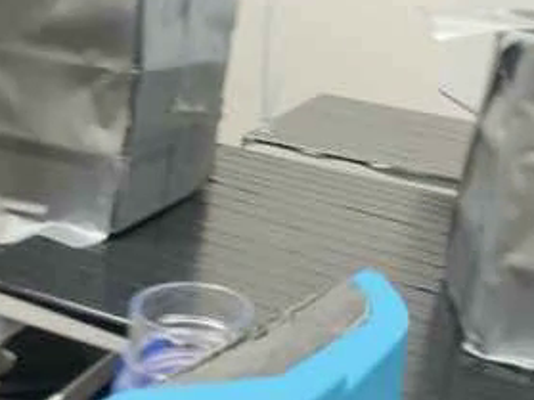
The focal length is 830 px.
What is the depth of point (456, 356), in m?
0.298
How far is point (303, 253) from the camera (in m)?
0.375
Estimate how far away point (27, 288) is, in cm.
30.7
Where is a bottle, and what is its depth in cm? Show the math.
Pixel: (184, 316)
Edges: (122, 355), (232, 290)
Size in the image = √((232 - 122)² + (355 - 290)²) = 128 px
Physical size ≈ 3.6 cm
Distance = focal length · physical size / size in the image = 830 · 3.6 / 128 = 23.3 cm
